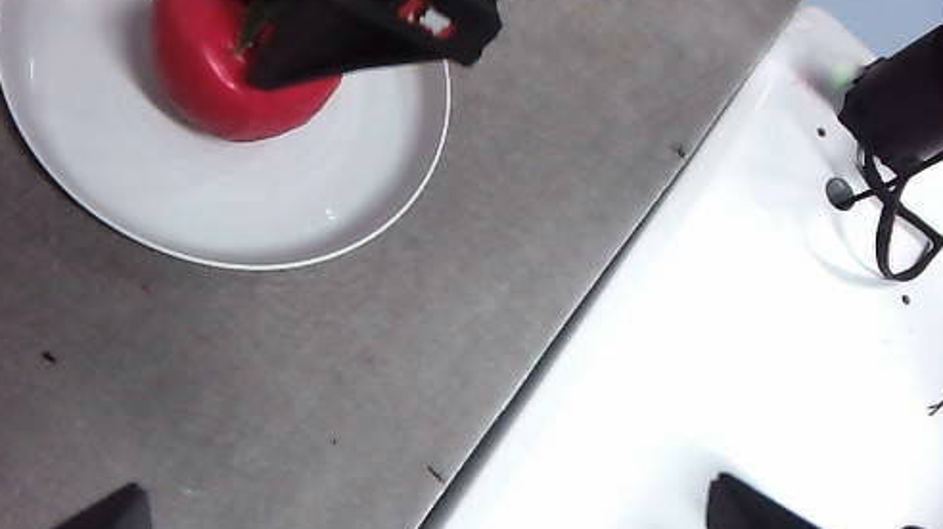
Please indicate whether the gripper jaws are to the right or left of the white plate at x=296, y=198 in the image.
right
Does a leftward translation of the gripper move it away from the tomato at x=202, y=10? Write 1 for yes and 0 for no.
0
Measured from the tomato at x=202, y=10, is the white plate at x=296, y=198 up or down in the camera frame?
down
fingertips short of the white plate at x=296, y=198 after moving the gripper 0.39 meters forward? Write 1 for yes and 0 for no.
0
Moving the gripper 0.37 meters ahead, are its fingertips left short of the tomato at x=202, y=10? Write 1 for yes and 0 for no.
0
